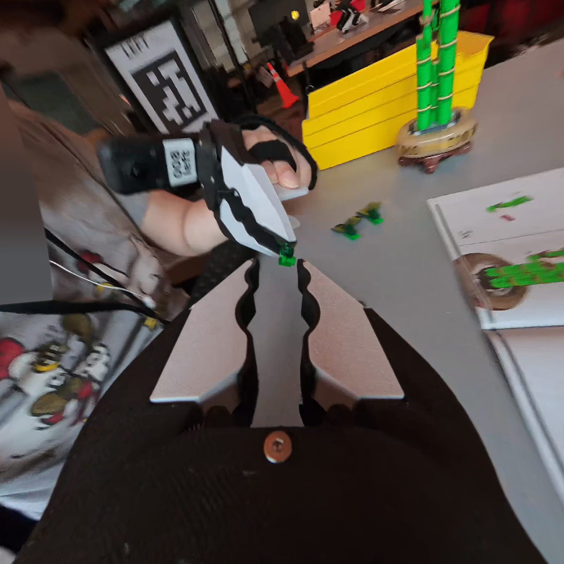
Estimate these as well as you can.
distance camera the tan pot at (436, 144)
31.7 cm
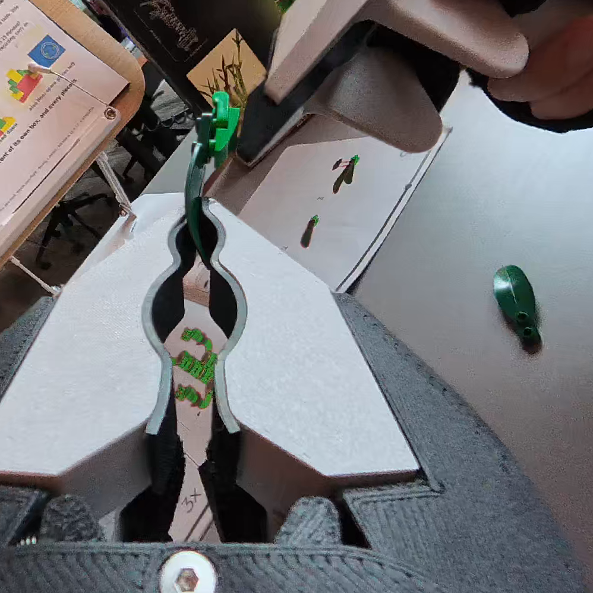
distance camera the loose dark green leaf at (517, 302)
25.1 cm
